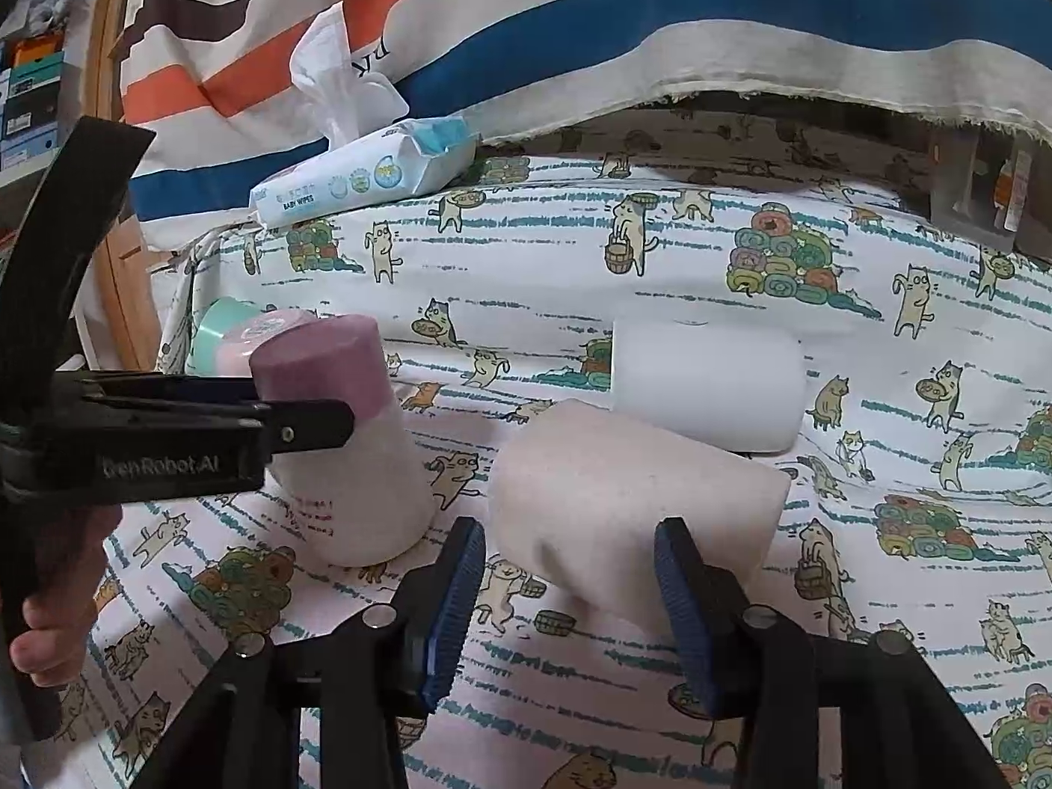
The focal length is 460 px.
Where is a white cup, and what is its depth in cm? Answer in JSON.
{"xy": [709, 384], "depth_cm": 23.6}
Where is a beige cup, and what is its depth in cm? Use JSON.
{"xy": [631, 504], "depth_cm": 14.8}
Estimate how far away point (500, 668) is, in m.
0.160
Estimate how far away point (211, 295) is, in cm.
41.3
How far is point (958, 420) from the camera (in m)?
0.254
